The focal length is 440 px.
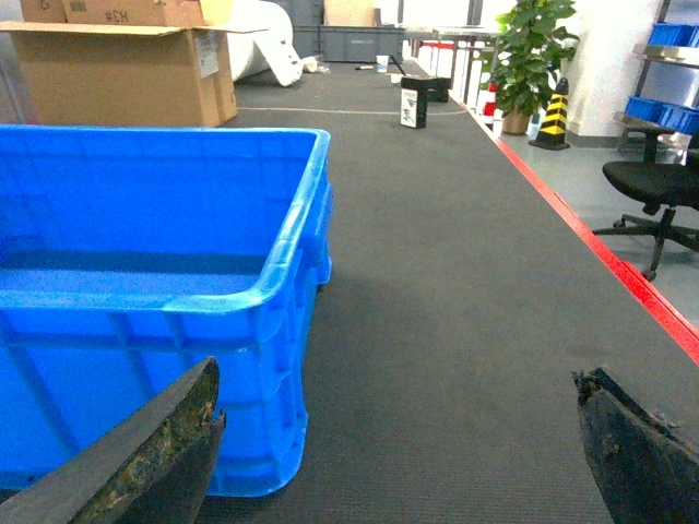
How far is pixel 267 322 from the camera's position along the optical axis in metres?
0.233

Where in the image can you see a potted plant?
(530, 56)

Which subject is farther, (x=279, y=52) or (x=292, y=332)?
(x=279, y=52)

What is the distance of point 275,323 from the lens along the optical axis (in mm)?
239

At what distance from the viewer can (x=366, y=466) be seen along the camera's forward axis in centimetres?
32.0

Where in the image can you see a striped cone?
(556, 115)

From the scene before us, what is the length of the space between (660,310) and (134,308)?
54.0 centimetres

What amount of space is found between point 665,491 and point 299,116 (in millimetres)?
1368

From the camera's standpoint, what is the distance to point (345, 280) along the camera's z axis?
0.538m

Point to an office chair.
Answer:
(655, 186)

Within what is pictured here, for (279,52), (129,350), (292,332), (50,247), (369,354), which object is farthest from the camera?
(279,52)

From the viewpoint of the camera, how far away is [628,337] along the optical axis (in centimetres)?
45.2

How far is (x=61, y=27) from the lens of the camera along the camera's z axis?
933 millimetres

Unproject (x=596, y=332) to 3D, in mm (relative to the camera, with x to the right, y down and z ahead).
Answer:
(252, 64, 458)

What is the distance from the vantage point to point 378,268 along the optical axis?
1.856ft

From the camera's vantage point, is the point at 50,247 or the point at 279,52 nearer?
the point at 50,247

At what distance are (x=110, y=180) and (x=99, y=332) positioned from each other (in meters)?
0.345

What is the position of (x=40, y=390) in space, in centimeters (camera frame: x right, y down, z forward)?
(-17.6, 6.6, 24.1)

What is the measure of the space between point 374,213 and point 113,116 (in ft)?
2.641

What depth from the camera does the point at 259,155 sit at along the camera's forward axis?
48.0cm
